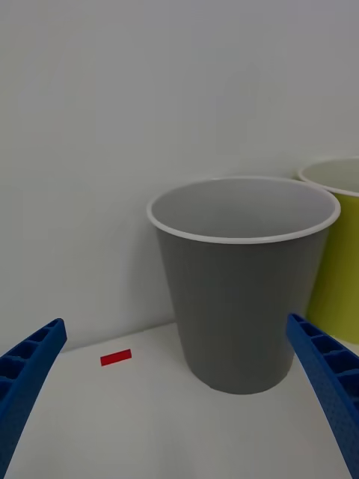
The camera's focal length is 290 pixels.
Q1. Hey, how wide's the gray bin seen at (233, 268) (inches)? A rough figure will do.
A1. 7 inches

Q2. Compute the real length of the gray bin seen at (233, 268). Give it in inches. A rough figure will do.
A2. 11 inches

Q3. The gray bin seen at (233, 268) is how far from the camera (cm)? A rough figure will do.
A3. 27 centimetres

